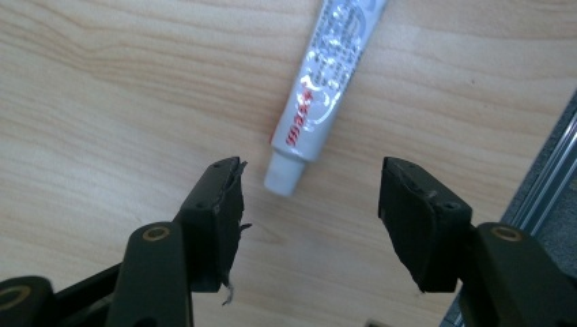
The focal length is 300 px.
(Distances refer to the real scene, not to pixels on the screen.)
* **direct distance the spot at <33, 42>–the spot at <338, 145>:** 13.6 cm
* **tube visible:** yes
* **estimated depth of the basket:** basket not visible
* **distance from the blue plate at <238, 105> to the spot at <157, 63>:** not in view
